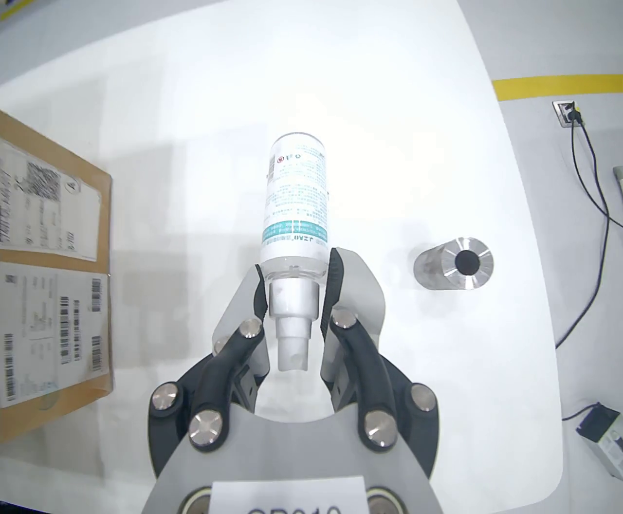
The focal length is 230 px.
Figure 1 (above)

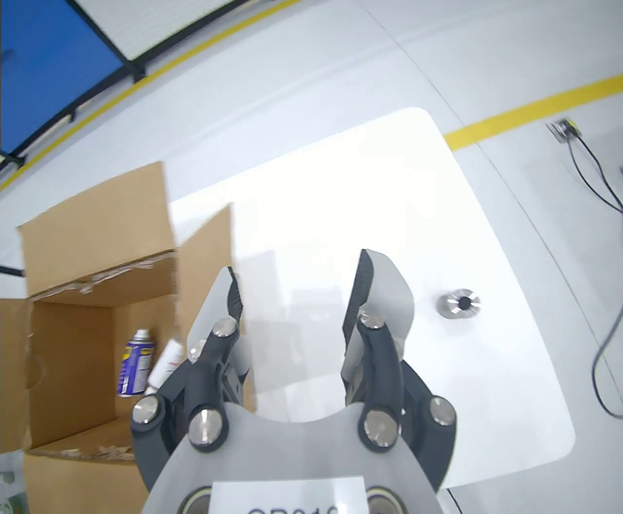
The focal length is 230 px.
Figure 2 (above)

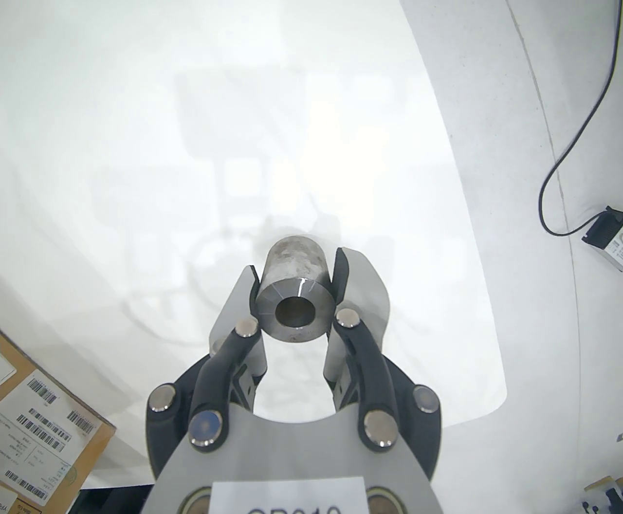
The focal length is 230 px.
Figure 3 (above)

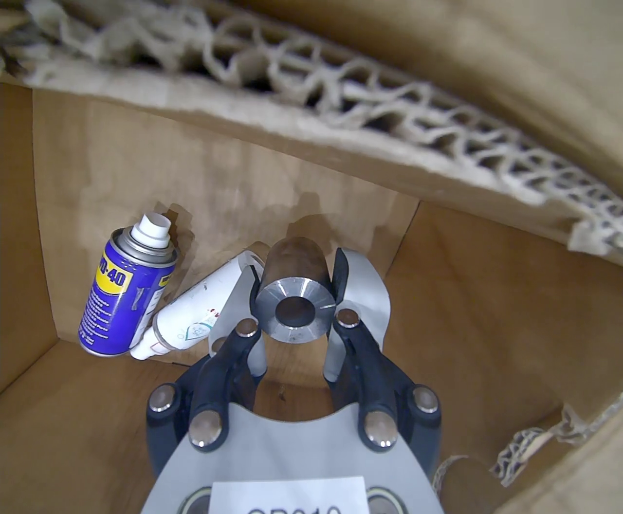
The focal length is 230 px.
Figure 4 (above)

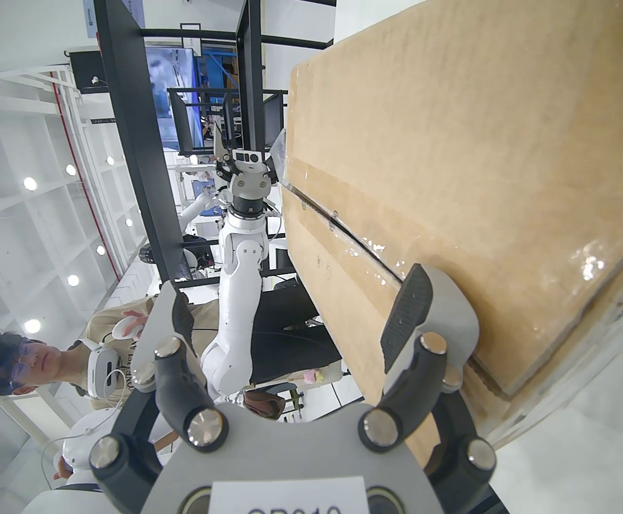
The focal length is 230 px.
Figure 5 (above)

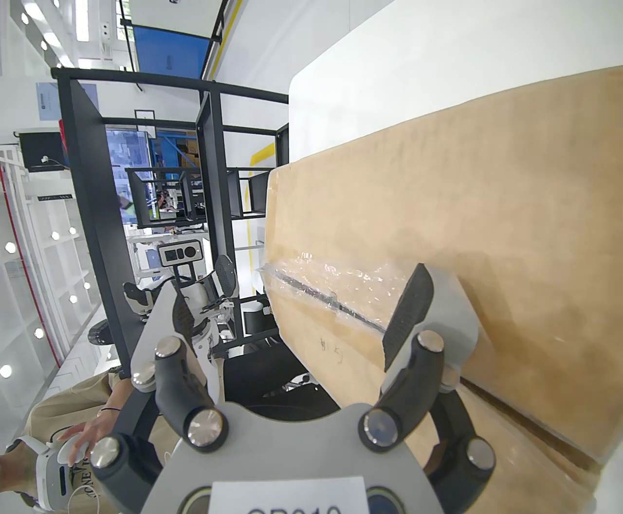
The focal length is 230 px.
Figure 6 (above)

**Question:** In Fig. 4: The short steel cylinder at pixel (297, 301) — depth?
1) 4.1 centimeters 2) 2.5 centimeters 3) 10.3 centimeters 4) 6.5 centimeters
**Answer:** 3

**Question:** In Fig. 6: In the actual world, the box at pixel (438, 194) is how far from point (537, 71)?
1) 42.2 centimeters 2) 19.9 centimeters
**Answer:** 2

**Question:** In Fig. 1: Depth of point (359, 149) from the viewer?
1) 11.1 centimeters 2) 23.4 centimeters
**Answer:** 2

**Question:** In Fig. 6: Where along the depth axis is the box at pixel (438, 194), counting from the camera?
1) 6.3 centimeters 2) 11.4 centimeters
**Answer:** 2

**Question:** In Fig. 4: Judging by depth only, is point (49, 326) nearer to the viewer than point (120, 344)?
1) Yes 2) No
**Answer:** 2

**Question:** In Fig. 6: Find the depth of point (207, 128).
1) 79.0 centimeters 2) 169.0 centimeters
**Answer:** 1

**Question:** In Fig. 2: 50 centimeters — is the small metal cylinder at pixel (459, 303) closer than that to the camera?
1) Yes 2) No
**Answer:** 1

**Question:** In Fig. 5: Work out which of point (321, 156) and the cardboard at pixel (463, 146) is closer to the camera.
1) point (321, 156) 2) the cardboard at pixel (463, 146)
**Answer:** 2

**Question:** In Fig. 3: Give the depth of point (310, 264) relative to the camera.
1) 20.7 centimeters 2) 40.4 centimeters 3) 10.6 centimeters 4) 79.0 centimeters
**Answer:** 3

